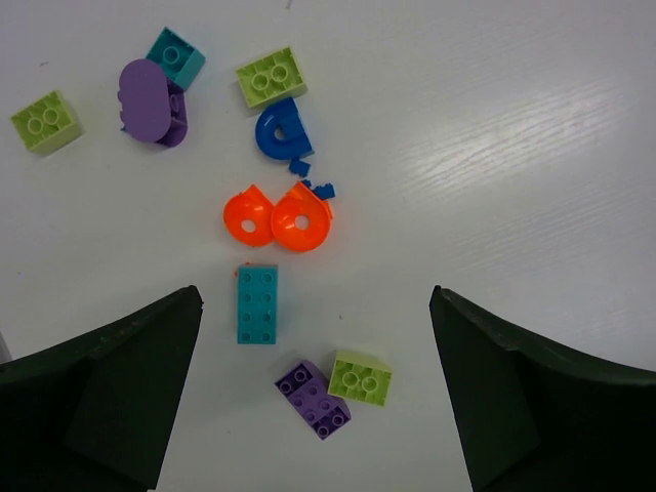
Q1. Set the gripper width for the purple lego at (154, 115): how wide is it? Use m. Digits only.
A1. 0.046

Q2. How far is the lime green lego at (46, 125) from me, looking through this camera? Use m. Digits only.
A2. 0.328

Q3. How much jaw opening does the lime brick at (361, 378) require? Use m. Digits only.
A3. 0.047

